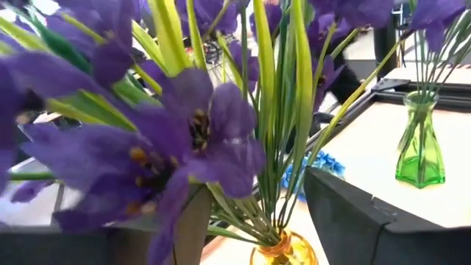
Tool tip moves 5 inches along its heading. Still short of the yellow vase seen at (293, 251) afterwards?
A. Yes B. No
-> B.
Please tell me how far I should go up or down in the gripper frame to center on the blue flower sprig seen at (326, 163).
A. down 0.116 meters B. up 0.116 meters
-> A.
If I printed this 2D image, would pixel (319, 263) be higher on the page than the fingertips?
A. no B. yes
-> A.
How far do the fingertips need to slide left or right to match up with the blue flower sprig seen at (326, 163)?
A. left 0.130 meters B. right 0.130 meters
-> B.
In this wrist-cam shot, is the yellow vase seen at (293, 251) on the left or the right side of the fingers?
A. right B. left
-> A.
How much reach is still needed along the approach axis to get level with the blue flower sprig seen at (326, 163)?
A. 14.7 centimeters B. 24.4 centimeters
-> B.
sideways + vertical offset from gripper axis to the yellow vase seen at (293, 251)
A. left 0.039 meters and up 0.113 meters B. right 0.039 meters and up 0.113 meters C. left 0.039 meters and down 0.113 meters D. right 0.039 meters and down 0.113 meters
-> D.
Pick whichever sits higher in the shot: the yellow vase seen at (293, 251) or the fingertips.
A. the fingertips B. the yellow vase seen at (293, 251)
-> A.
